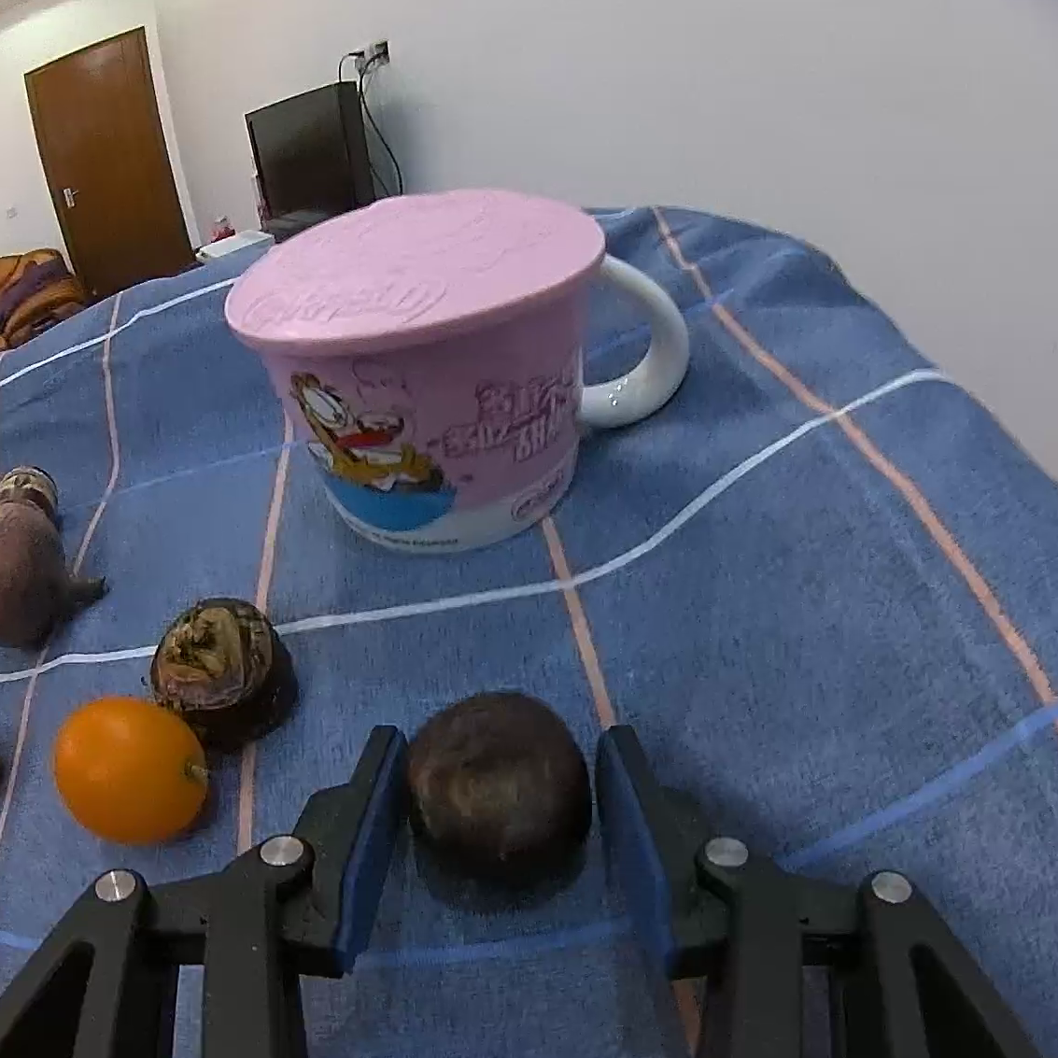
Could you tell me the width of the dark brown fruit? Approximately 34 millimeters
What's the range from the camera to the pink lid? Approximately 120 millimeters
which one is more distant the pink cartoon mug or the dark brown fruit The pink cartoon mug
